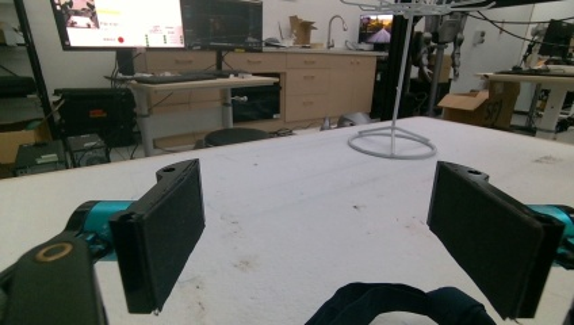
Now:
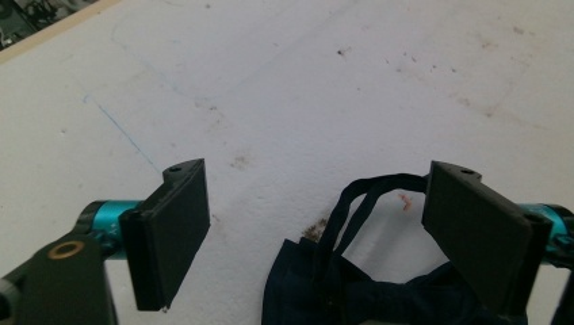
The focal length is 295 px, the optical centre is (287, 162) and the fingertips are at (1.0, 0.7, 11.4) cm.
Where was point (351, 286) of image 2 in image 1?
out of view
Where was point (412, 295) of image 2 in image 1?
out of view
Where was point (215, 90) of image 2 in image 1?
[242, 211]
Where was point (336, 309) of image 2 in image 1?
out of view
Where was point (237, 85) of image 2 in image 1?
[261, 212]
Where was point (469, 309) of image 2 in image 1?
out of view
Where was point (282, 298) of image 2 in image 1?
out of view
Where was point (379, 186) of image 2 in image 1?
[377, 293]
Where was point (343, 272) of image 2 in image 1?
out of view
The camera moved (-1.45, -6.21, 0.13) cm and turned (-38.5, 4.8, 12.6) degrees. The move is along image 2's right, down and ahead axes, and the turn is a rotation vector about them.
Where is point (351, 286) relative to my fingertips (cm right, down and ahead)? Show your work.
In image 1: out of view, so can't triangulate
Estimated depth: about 13.7 cm
Right of the camera = (x - centre x) * depth / focal length = (351 - 287) * 13.7 / 295 = 3.0 cm
Down from the camera = (y - centre y) * depth / focal length = (286 - 162) * 13.7 / 295 = 5.8 cm
Offset = (right, down, depth) - fingertips = (3.0, 5.8, 13.7) - (1.0, 0.7, 11.4) = (2.0, 5.1, 2.3) cm
Is that point where the fingertips would close? no
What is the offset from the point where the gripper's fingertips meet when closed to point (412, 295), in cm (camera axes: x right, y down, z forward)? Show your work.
In image 1: out of view, so can't triangulate
Estimated depth: about 13.5 cm
Right of the camera = (x - centre x) * depth / focal length = (412 - 287) * 13.5 / 295 = 5.7 cm
Down from the camera = (y - centre y) * depth / focal length = (295 - 162) * 13.5 / 295 = 6.1 cm
Offset = (right, down, depth) - fingertips = (5.7, 6.1, 13.5) - (1.0, 0.7, 11.4) = (4.7, 5.4, 2.1) cm
Is that point where the fingertips would close? no
